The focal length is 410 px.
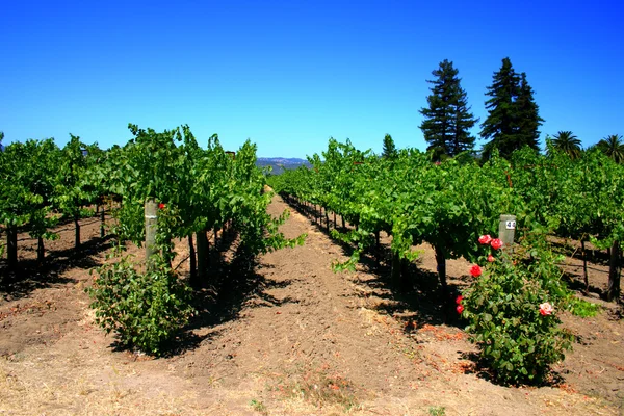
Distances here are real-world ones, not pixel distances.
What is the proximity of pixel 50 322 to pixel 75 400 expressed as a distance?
331 centimetres

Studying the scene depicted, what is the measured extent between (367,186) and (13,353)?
19.6 feet

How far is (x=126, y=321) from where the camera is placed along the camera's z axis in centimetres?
504

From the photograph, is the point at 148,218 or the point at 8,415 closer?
the point at 8,415

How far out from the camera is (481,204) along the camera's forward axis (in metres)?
5.84

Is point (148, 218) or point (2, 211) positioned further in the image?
point (2, 211)

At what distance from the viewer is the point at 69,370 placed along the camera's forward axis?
190 inches

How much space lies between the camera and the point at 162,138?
19.8ft

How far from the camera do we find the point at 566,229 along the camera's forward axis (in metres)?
9.56

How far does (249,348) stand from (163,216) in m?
2.10

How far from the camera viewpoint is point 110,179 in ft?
20.5

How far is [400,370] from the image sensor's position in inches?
197

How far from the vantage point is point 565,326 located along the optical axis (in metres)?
7.09

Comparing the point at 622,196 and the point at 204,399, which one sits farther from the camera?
the point at 622,196

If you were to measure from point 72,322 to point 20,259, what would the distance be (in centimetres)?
595

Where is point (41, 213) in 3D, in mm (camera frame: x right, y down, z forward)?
(-5782, 122, 8812)

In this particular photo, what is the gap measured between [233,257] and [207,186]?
571cm

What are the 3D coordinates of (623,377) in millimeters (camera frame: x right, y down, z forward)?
(3857, 2093, 5113)

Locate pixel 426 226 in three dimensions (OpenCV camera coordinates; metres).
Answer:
(1.65, 0.26, 5.91)

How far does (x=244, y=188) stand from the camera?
730 centimetres

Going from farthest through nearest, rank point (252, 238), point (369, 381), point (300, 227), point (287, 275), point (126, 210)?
1. point (300, 227)
2. point (287, 275)
3. point (252, 238)
4. point (126, 210)
5. point (369, 381)

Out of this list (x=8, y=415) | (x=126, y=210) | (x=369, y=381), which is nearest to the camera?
(x=8, y=415)

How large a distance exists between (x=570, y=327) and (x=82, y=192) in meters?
10.9
